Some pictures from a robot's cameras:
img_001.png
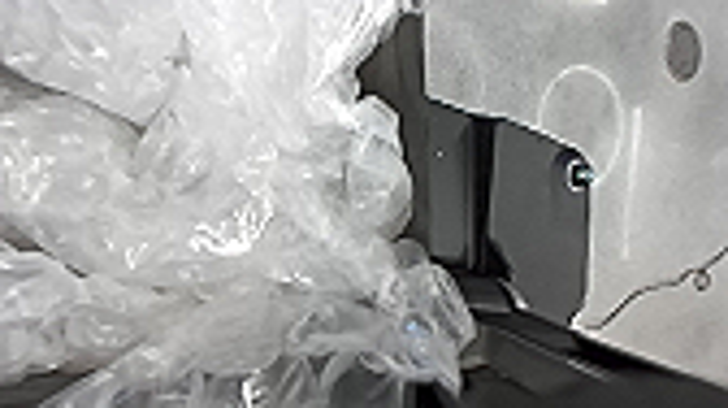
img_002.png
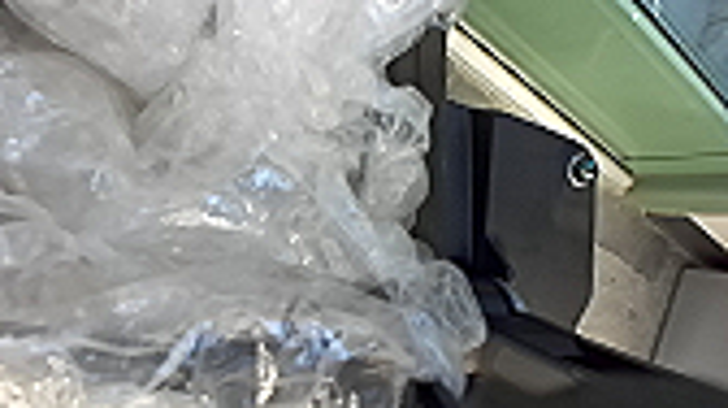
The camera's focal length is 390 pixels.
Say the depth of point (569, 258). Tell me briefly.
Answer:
60 cm, roughly.
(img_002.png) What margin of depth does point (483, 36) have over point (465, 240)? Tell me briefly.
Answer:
25 cm more distance.
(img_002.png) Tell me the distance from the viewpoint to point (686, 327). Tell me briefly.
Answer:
Its depth is about 124 cm.
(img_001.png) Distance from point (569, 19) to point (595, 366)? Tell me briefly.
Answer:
Around 116 cm, point to point.
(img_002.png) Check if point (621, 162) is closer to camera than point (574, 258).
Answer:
No
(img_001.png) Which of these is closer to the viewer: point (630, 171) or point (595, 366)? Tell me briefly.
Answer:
point (595, 366)
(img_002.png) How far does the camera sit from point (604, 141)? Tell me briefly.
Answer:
That's 96 cm.
